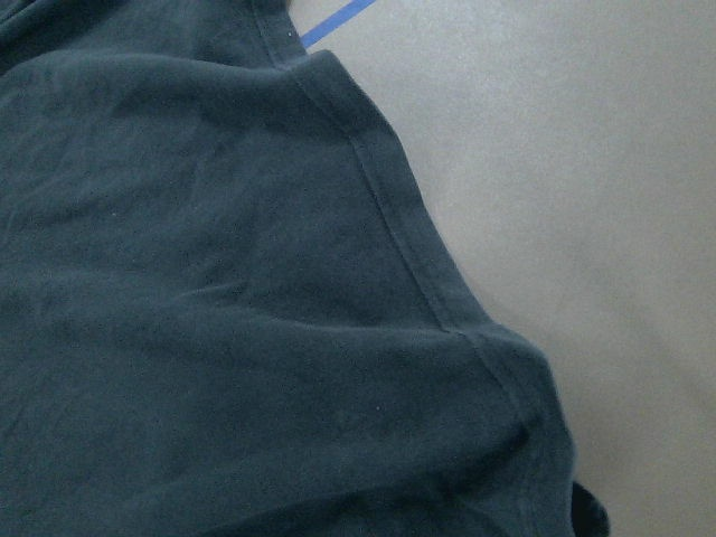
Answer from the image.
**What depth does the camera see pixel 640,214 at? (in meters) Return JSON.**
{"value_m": 0.221}

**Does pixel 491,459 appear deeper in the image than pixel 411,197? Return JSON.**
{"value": false}

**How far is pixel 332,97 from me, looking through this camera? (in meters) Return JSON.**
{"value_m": 0.258}

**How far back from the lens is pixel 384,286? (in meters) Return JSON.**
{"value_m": 0.242}

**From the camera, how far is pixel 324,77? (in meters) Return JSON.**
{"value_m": 0.256}

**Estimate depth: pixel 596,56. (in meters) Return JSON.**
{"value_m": 0.245}

